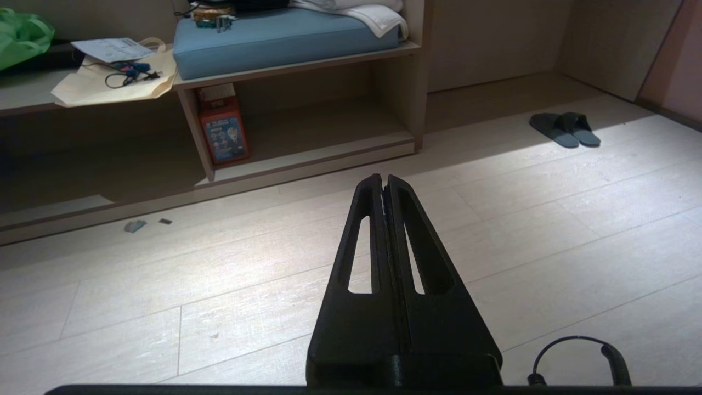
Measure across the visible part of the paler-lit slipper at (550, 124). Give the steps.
Real size ~ 23.0 cm
Endpoints: (534, 114), (578, 141)
Apparent size = sqrt((578 - 534)**2 + (141 - 114)**2) = 52 px
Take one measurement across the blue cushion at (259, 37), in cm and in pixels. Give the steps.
Real size ~ 57.7 cm
Endpoints: (173, 50), (362, 23)
Apparent size = sqrt((362 - 173)**2 + (50 - 23)**2) = 191 px
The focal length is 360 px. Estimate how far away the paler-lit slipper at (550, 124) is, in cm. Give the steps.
Distance from the camera = focal length * real size / apparent size = 360 * 23.0 / 52 = 159.2 cm
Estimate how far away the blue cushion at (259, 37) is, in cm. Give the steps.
Distance from the camera = focal length * real size / apparent size = 360 * 57.7 / 191 = 108.8 cm
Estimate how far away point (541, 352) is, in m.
0.791
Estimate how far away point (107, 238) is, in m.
1.137
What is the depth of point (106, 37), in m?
1.311
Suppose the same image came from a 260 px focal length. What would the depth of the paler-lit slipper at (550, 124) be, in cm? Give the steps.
Distance from the camera = focal length * real size / apparent size = 260 * 23.0 / 52 = 115.0 cm
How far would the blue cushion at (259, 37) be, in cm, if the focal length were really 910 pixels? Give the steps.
Distance from the camera = focal length * real size / apparent size = 910 * 57.7 / 191 = 274.9 cm
